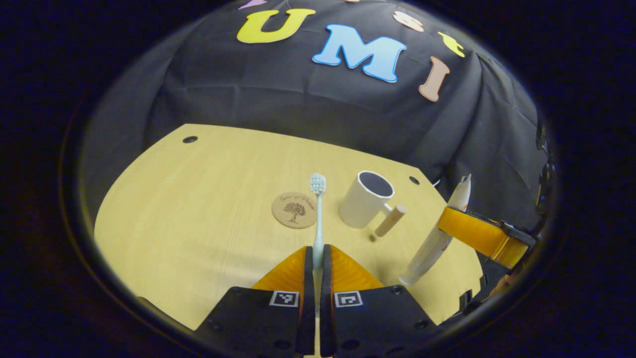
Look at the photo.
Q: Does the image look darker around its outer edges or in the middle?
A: It is darker around the outer edges, which are nearly black.
Q: Please report the distance between the lens and the desktop at pixel (198, 208). Answer in centimeters. No need to be exact.
A: 26
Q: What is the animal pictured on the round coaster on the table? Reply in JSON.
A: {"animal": null, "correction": "The round coaster shows a tree, not an animal."}
Q: Distance between the coaster at pixel (294, 210) and the desktop at pixel (198, 208) please
Answer in centimeters. No need to be exact.
A: 21
Q: what is distance of the coaster at pixel (294, 210) to the camera
Answer in centimeters. No need to be exact.
A: 33
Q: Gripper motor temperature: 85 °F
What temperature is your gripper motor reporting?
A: My gripper motor is reporting 85 °F.
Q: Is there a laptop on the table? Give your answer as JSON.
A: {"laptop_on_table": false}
Q: Could you estimate how far the point at (197, 120) is from the camera, in centimeters? No need to be exact.
A: 62
